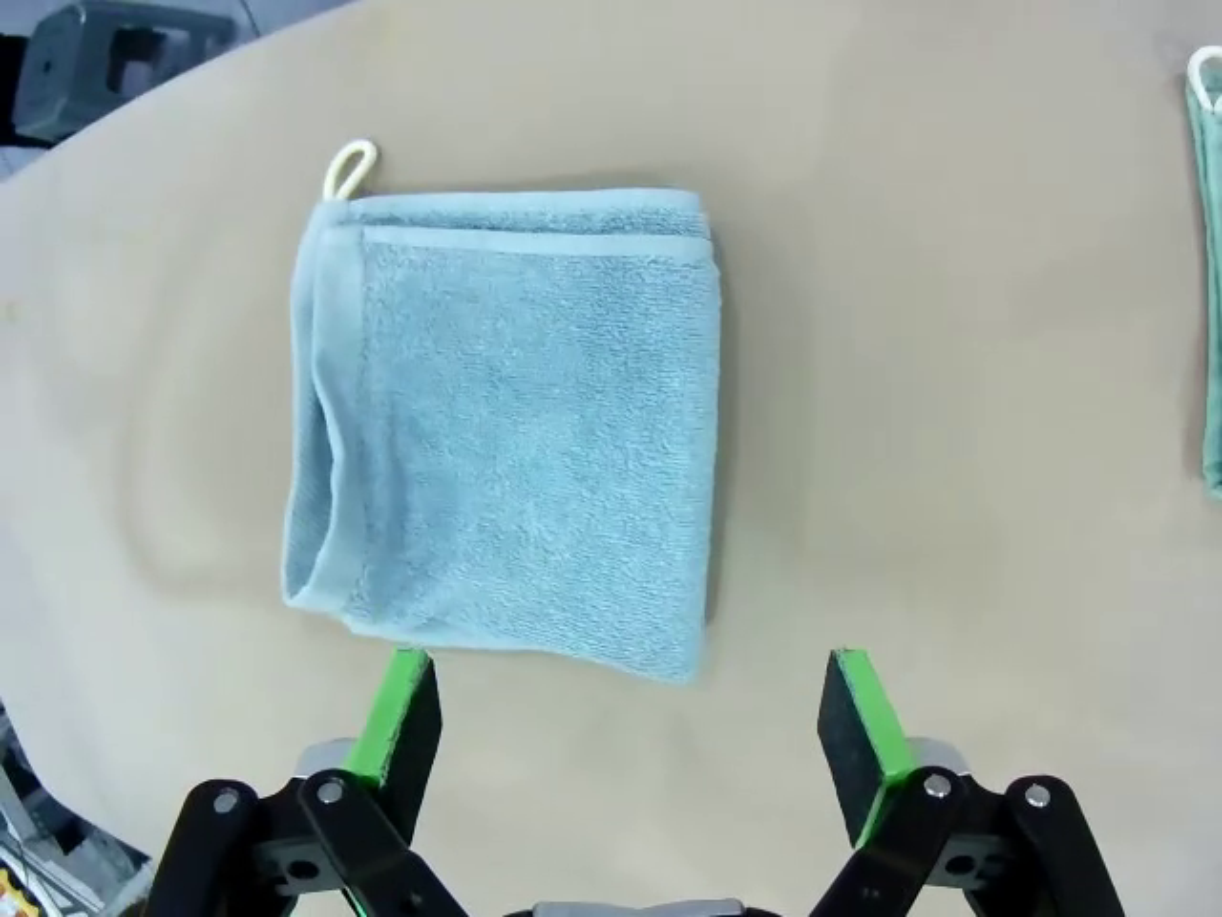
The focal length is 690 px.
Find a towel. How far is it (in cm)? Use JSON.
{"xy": [506, 362], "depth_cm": 26.4}
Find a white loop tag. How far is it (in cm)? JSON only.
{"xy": [354, 148], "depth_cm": 26.2}
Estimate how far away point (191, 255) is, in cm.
29.8
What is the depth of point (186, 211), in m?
0.29
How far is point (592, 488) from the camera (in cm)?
26.4
